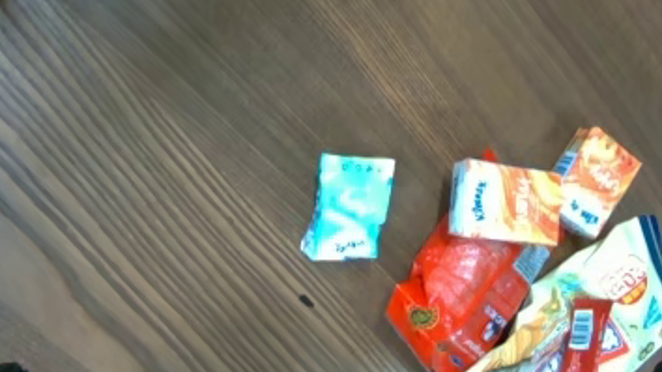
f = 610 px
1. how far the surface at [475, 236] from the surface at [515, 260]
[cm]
The distance is about 6.0 cm.
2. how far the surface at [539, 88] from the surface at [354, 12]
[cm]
The distance is about 16.3 cm.
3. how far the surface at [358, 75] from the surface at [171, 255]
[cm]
The distance is about 17.6 cm.
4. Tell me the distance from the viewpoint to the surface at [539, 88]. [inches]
The surface at [539, 88] sits about 18.6 in away.
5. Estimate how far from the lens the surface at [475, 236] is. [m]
I'd say 0.399 m.
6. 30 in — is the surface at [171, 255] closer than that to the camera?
Yes
